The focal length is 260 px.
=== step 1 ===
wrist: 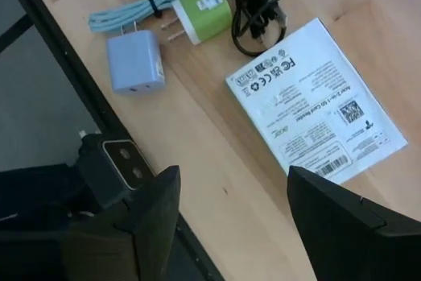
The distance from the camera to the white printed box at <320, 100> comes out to 195 millimeters.
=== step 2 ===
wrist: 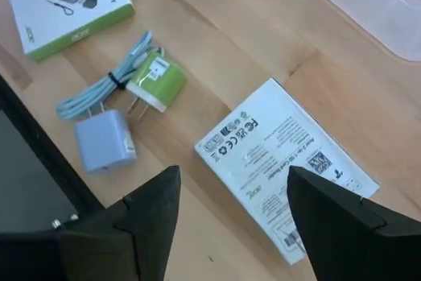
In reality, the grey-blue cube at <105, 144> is 42 millimeters wide.
